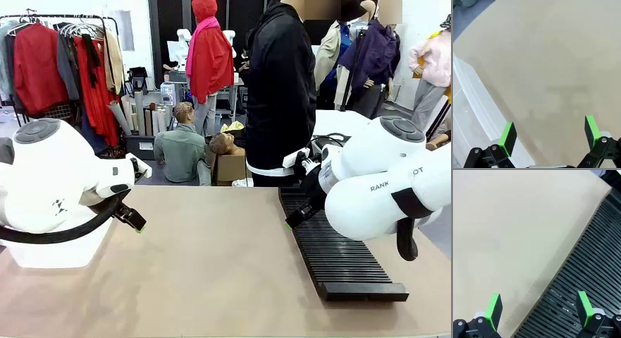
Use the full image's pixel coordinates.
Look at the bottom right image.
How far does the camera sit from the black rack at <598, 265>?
26.9 cm

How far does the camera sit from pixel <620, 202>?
28.2 cm

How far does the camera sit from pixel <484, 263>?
25.8 cm

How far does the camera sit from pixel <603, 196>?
32.8 cm

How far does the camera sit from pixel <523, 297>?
25.6 cm

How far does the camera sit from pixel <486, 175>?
29.3 cm

